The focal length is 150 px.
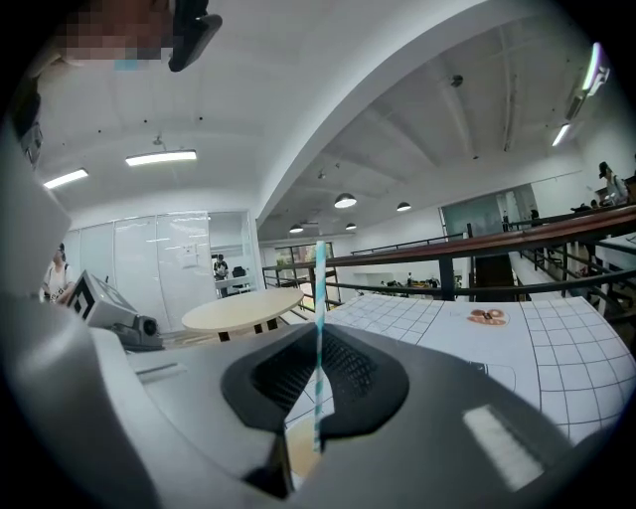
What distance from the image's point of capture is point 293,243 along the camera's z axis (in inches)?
263.41

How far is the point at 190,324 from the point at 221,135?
3277 mm

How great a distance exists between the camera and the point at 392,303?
62.1 cm

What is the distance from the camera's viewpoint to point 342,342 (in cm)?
7.7

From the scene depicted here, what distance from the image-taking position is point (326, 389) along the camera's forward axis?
248mm

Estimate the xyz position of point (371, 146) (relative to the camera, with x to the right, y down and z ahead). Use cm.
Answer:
(133.7, -274.6, 332.5)

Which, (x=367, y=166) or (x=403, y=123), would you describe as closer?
(x=403, y=123)

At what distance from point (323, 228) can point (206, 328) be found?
6190 mm

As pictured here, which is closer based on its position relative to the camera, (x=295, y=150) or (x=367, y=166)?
(x=295, y=150)

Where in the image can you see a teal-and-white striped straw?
(319, 324)

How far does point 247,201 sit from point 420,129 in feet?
14.968

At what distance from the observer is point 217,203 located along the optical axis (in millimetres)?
2884

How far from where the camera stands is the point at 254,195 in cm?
333.0

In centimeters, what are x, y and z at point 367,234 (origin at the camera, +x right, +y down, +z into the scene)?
(247.4, -94.3, 759.3)

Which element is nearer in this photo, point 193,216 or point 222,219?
point 193,216

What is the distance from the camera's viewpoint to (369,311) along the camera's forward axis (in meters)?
0.597

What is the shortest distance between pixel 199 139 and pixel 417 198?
6.895 m

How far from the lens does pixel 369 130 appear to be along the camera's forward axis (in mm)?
2788
